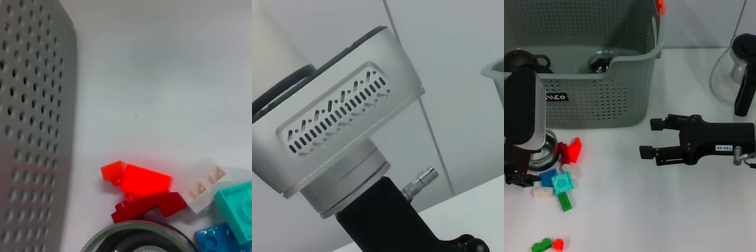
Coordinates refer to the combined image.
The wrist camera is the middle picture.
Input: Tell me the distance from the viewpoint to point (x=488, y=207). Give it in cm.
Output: That's 68.3 cm.
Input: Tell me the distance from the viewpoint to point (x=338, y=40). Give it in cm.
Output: That's 73.9 cm.
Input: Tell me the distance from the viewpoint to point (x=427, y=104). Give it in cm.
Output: That's 77.5 cm.
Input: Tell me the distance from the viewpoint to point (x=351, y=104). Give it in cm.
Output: That's 33.5 cm.
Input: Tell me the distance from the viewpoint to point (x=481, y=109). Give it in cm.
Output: That's 78.7 cm.
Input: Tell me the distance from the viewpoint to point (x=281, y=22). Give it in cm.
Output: That's 72.5 cm.
